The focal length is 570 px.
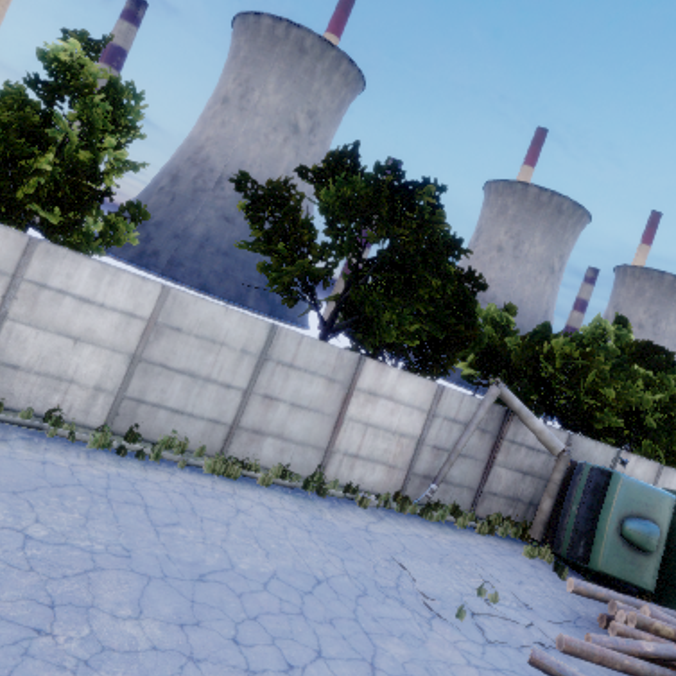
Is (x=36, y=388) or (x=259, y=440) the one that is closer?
(x=36, y=388)

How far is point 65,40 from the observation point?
14061 mm

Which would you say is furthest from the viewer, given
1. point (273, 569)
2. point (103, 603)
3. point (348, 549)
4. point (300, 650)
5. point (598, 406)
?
point (598, 406)

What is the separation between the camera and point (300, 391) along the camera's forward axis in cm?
1615

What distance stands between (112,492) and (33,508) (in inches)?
67.2

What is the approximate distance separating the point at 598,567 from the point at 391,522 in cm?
602

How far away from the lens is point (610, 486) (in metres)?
16.7

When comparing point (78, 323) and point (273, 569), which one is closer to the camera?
point (273, 569)

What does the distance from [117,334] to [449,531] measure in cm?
1048

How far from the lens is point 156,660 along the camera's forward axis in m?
7.48

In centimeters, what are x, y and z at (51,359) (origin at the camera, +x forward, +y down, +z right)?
(1351, 39, -634)

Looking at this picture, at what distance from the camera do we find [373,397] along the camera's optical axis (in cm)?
1707

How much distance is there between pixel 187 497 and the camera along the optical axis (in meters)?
12.4

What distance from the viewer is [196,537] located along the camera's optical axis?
35.8ft

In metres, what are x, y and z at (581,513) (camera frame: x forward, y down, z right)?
(17.38, 5.23, 7.42)

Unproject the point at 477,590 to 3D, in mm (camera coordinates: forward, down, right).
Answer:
(12990, 5471, 3126)

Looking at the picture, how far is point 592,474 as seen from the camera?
17.6m

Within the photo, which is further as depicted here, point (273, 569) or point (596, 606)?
point (596, 606)

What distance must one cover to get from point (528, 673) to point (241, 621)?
5.31 m

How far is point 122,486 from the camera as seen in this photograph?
11.8 metres

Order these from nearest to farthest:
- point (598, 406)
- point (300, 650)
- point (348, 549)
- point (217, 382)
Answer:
point (300, 650)
point (348, 549)
point (217, 382)
point (598, 406)

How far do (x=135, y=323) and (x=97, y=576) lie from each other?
6.63 metres

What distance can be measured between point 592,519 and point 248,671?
13119 mm
